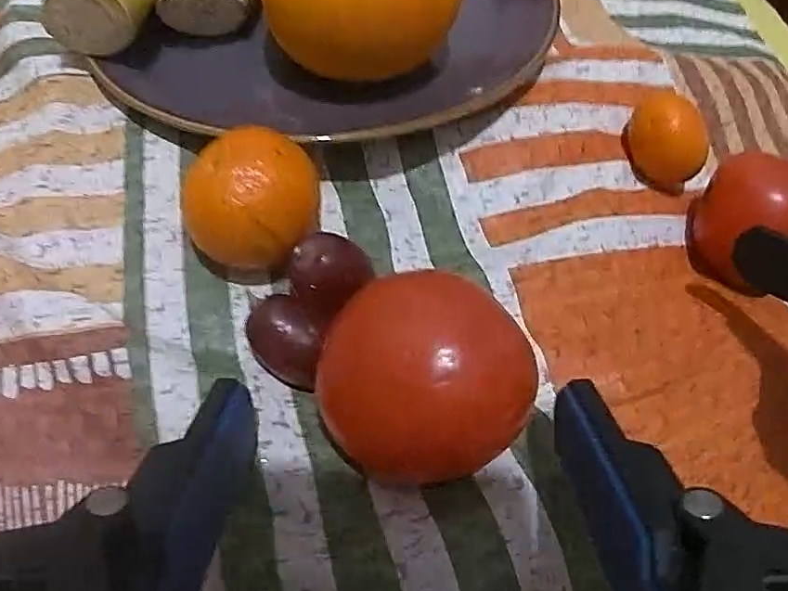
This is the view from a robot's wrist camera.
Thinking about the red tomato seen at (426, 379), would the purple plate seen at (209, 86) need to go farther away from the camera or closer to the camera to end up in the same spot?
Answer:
closer
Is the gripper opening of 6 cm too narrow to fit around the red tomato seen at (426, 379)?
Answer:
nope
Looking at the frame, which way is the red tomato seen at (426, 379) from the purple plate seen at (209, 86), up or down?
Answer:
down
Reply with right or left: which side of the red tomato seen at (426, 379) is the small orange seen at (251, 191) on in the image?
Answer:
left
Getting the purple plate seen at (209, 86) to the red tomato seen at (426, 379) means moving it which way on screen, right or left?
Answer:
right
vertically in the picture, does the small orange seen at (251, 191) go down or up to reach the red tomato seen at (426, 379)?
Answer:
down
